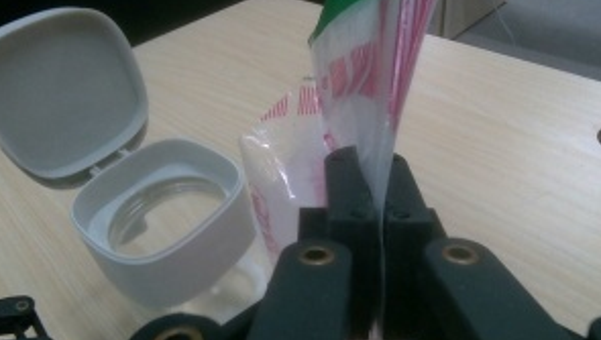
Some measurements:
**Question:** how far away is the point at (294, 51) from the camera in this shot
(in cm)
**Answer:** Looks like 52.4 centimeters.

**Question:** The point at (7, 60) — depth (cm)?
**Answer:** Maybe 19.0 centimeters.

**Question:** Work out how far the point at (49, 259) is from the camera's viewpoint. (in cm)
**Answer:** The point at (49, 259) sits about 33.0 centimeters away.

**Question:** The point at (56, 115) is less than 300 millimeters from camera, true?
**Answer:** Yes.

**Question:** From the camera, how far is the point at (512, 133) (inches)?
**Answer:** Roughly 14.7 inches from the viewpoint.

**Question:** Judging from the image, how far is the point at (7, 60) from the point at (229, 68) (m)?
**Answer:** roughly 0.334 meters

